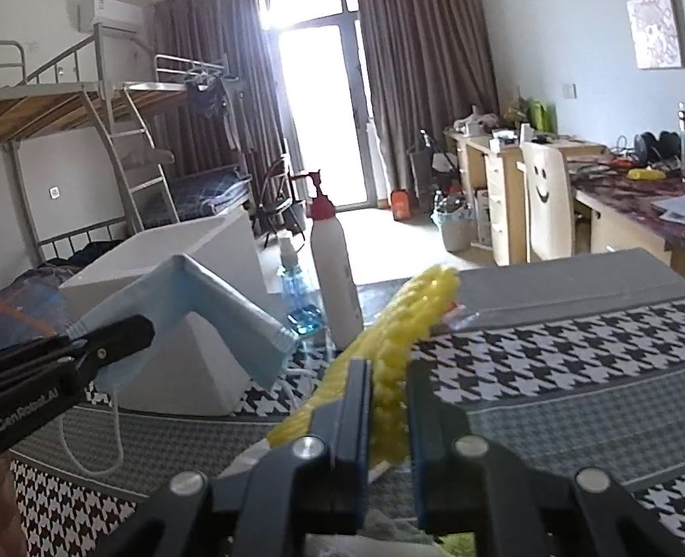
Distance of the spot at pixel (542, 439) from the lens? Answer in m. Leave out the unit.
0.26
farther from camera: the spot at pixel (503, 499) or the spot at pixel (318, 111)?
spot at pixel (318, 111)
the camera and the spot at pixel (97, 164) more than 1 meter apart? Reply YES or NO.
YES.
